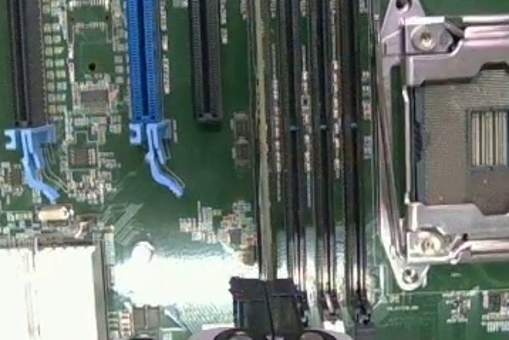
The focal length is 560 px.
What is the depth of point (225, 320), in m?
0.199
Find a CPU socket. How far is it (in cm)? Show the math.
Location: (495, 133)
Endpoints: (487, 16), (494, 261)
Apparent size = sqrt((494 - 487)^2 + (261 - 16)^2) = 245 px
Real size: about 8.3 cm
Depth = focal length * real size / apparent size = 560 * 8.3 / 245 = 19.0 cm
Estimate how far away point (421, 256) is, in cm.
19.2
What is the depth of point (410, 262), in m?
0.193
